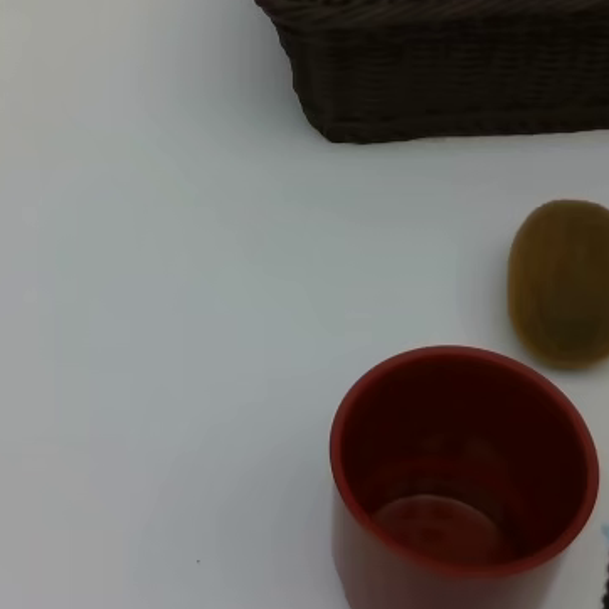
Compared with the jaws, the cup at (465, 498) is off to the right.
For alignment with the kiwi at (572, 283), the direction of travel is right.
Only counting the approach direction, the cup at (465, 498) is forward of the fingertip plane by 23.3 cm.
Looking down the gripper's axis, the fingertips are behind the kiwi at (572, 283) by 30.2 cm.
